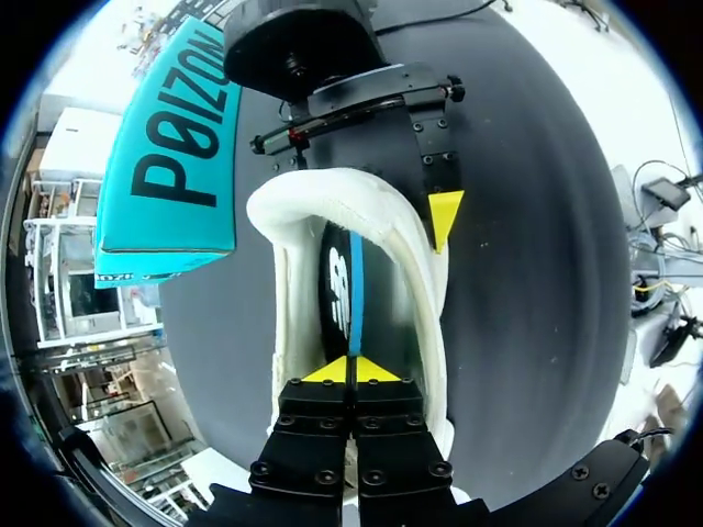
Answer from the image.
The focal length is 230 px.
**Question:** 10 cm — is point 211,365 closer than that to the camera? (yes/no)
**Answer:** No

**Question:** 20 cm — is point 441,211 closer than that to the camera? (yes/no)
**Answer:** Yes

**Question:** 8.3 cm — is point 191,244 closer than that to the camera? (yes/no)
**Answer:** No

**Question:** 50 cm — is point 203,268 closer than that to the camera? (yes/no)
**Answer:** Yes

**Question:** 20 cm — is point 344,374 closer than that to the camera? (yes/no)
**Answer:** Yes

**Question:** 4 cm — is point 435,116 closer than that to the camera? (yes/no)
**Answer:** No

